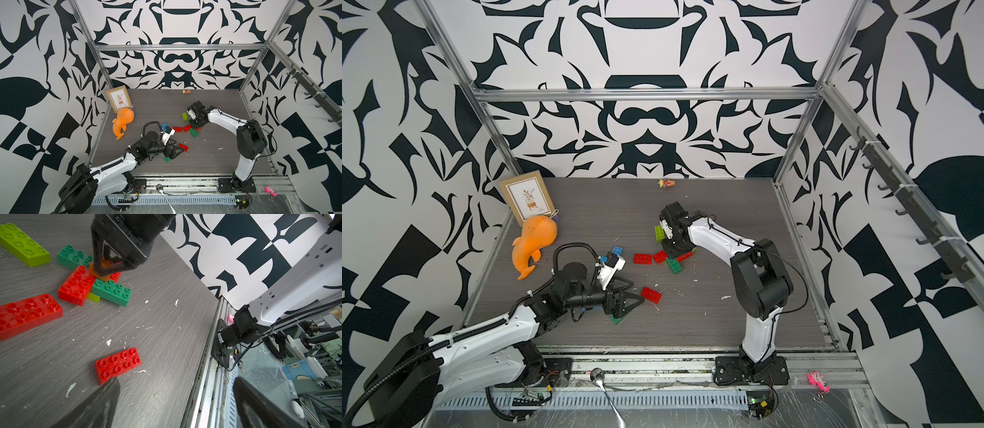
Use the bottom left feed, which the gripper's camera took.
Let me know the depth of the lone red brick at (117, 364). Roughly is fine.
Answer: 19cm
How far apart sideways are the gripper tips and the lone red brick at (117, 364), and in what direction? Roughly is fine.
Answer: Left: 9cm
